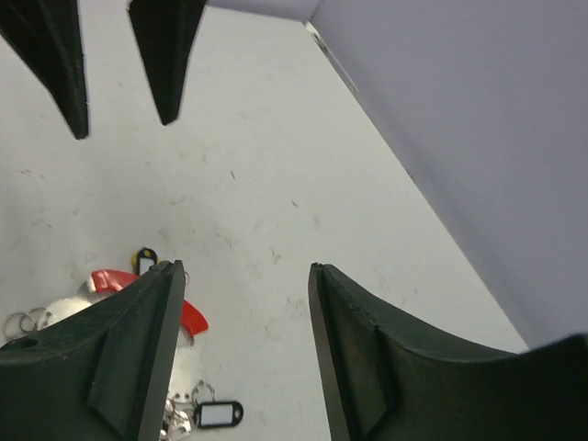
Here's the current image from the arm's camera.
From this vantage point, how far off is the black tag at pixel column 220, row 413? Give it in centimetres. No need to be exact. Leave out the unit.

34

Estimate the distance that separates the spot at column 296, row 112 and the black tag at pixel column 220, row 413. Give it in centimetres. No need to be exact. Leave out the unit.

49

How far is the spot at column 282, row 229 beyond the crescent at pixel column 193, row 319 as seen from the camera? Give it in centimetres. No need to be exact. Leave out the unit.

14

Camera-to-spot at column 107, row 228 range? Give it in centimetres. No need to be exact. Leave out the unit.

39

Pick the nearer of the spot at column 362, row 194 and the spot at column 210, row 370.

spot at column 210, row 370

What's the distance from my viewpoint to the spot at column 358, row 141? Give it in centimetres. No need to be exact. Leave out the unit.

72

